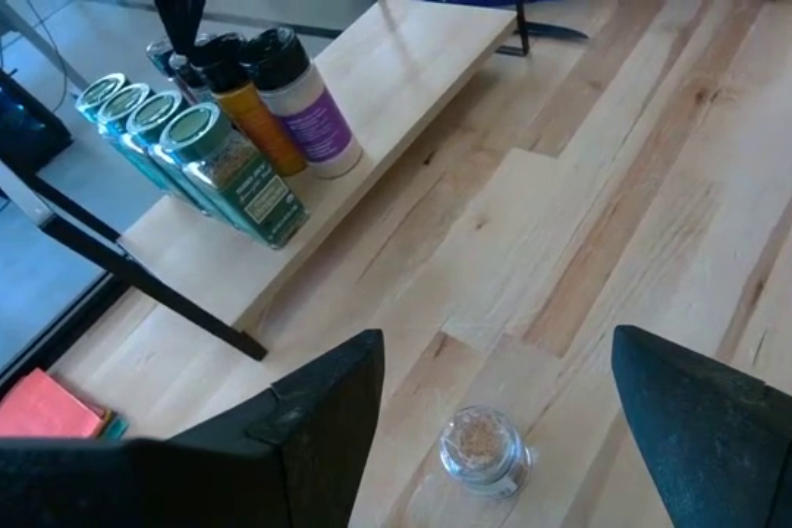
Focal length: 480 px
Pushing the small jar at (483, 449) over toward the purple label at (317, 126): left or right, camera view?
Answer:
left
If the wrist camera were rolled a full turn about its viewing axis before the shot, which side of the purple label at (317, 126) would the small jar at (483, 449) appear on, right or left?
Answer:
right
